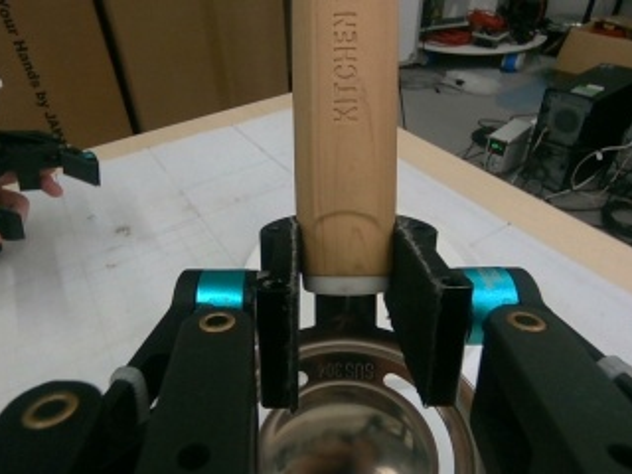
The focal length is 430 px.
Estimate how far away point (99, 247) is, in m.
0.436
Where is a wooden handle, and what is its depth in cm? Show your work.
Position in the image: (344, 38)
Endpoints: (295, 147), (395, 147)
Size in pixels = 395 - 295 = 100 px
True size ≈ 1.9 cm
Distance from the camera = focal length * true size / size in pixels = 430 * 1.9 / 100 = 8.2 cm
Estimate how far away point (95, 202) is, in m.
0.504
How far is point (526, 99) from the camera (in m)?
2.318
